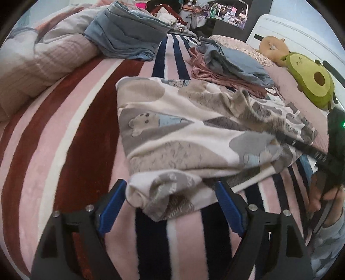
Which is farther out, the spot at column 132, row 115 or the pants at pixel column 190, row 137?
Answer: The spot at column 132, row 115
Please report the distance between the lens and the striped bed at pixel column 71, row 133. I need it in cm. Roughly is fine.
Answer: 16 cm
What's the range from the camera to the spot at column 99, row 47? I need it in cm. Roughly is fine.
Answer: 30 cm
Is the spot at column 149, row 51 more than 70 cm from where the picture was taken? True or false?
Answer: False
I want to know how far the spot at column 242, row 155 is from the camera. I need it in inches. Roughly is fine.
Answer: 5 in
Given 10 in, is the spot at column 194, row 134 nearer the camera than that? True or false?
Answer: True
